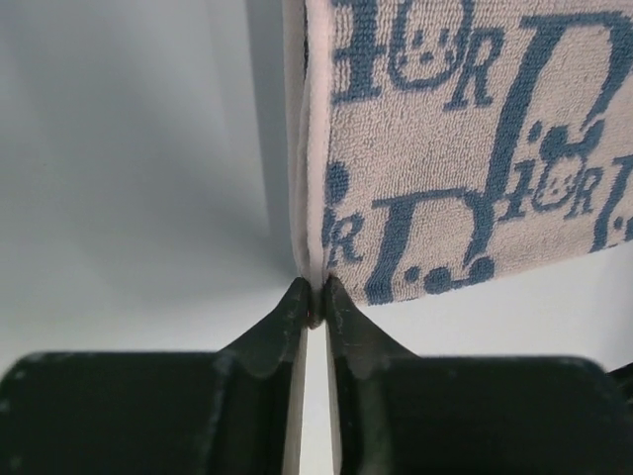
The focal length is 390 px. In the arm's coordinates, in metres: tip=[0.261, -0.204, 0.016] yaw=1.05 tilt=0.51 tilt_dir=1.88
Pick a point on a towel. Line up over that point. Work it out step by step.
Towel: at (462, 145)
Where the gripper would land: (311, 283)
Error right in the picture ≈ 0.051 m
Error up in the picture ≈ 0.052 m
Picture right, in the arm's axes = (cos(yaw), sin(yaw)) = (cos(1.05), sin(1.05)) = (0.498, 0.867)
Picture up, in the arm's axes = (-sin(yaw), cos(yaw)) = (-0.867, 0.498)
Move = error right × picture right + error up × picture up = 0.051 × (0.498, 0.867) + 0.052 × (-0.867, 0.498) = (-0.020, 0.070) m
Target = tip + move = (0.261, -0.204) + (-0.020, 0.070) = (0.241, -0.134) m
Length of the move = √((-0.020)² + 0.070²) = 0.073 m
Lined up to begin with (within 0.02 m)? 0.073 ≥ 0.02, so no
